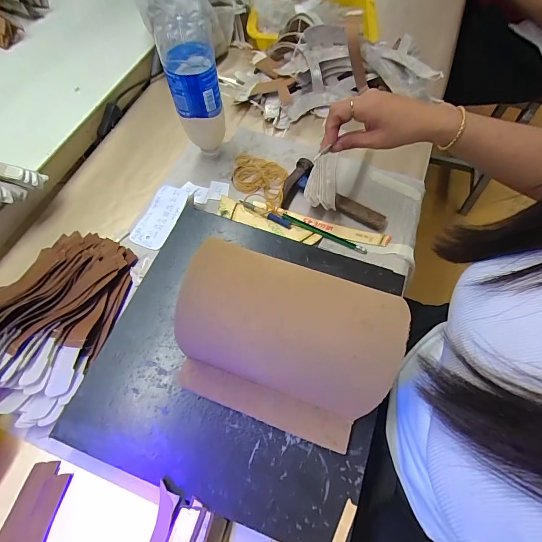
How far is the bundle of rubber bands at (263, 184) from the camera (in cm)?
52.5
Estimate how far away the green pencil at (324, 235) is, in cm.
49.1
